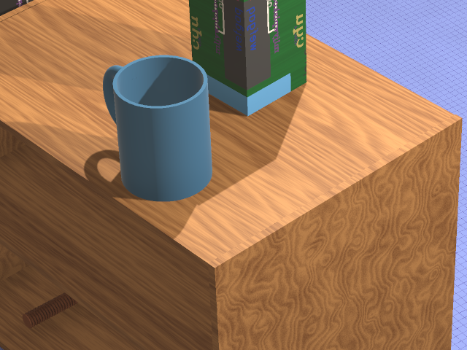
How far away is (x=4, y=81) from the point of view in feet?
5.28

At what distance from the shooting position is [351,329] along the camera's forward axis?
1.56 m

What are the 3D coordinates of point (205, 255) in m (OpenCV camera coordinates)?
(-0.022, 0.062, 1.407)

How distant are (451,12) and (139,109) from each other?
893 millimetres

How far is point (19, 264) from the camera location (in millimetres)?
1848

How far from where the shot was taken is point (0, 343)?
177.0cm

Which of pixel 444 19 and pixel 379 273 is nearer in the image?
pixel 379 273

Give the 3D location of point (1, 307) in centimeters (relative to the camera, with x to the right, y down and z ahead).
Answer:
(-22.8, 13.1, 180.9)

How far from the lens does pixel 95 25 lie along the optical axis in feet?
5.50

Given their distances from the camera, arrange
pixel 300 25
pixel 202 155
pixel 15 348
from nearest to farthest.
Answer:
pixel 202 155, pixel 300 25, pixel 15 348

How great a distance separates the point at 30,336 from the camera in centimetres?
177.3

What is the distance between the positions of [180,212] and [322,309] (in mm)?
158

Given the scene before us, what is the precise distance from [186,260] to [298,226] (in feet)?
0.69

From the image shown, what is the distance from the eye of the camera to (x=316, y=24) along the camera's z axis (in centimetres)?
221.7

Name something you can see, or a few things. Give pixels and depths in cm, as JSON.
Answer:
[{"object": "mug", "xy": [161, 134], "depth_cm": 142.3}]

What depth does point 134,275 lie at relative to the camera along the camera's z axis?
5.302ft

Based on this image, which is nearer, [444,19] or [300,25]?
[300,25]

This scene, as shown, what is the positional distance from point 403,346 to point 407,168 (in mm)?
199
